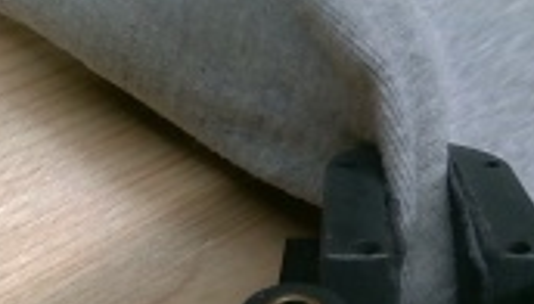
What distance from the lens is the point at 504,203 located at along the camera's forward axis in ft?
0.279

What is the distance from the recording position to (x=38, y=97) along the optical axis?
0.433 feet

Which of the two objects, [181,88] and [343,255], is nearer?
[343,255]

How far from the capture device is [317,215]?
0.126 metres

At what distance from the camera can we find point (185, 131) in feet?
0.446

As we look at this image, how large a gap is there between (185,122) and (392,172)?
0.038 m

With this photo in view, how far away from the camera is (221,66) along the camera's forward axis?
0.100 meters

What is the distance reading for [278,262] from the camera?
0.129 m

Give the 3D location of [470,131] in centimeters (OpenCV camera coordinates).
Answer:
(4.3, -0.4, 13.8)

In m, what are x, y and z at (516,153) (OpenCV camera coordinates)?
(0.054, 0.000, 0.140)

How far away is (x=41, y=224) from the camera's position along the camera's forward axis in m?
0.122

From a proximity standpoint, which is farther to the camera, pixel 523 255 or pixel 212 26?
pixel 212 26

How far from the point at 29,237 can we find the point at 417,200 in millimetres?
68

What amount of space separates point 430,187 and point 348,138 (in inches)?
0.59

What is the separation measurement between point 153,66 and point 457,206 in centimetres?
4.8

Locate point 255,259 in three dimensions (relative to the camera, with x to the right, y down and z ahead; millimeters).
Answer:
(-2, 20, 128)

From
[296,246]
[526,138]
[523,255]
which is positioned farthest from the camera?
[526,138]

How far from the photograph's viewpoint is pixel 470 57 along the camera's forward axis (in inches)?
5.99

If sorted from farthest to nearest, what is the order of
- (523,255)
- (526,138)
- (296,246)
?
(526,138), (296,246), (523,255)

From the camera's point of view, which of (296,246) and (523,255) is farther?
(296,246)

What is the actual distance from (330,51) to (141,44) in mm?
28

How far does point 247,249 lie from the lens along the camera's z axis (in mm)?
129
